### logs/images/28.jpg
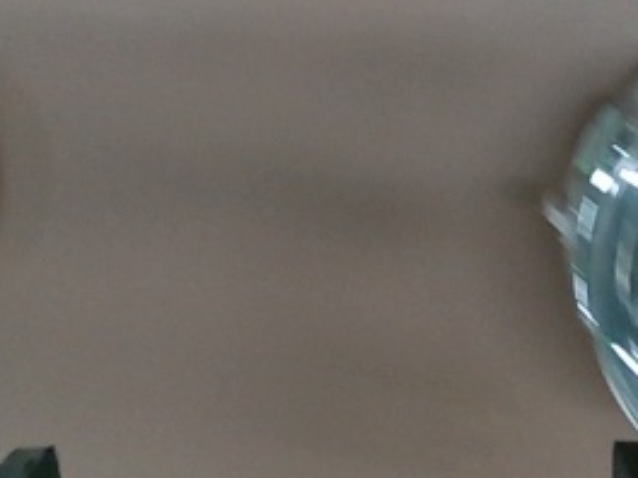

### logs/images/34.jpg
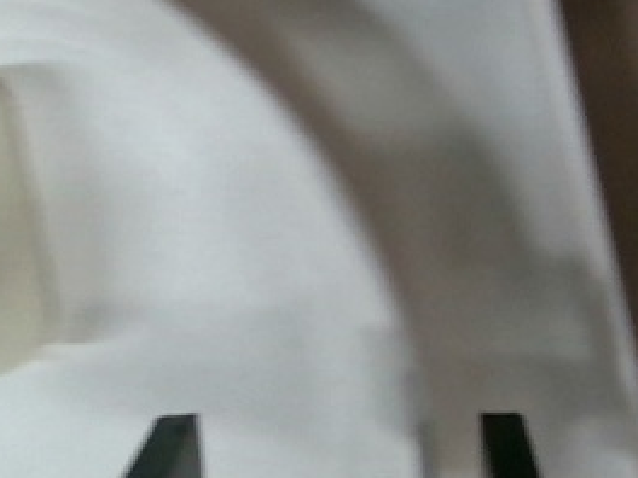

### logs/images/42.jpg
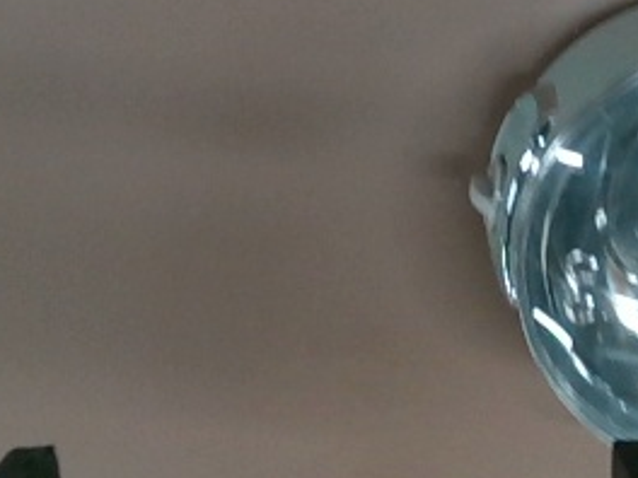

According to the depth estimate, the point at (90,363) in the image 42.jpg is 70.3 cm from the camera.
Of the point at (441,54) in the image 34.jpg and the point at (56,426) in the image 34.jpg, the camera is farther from the point at (56,426) in the image 34.jpg.
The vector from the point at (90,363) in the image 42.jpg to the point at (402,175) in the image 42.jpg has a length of 26.9 cm.
